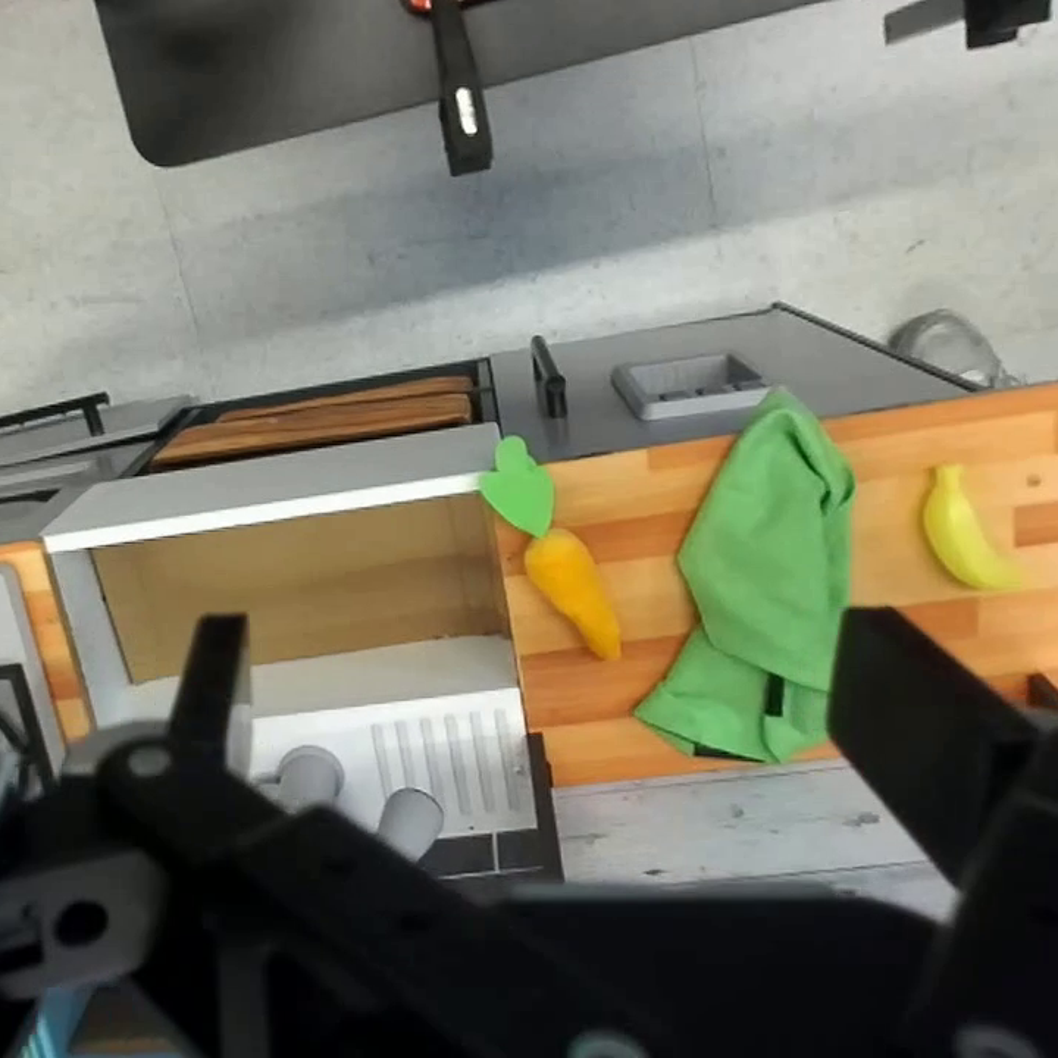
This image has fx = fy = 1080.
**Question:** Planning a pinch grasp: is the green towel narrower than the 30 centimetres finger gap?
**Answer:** yes

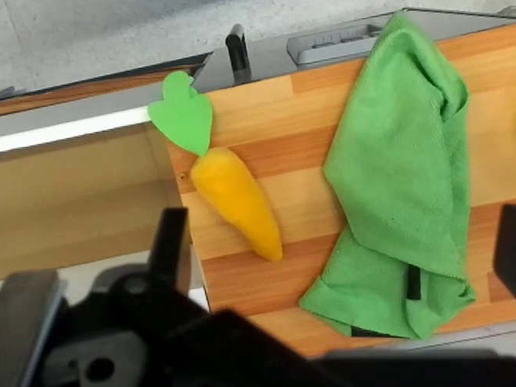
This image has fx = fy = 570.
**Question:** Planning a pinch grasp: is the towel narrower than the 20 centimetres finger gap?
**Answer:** yes

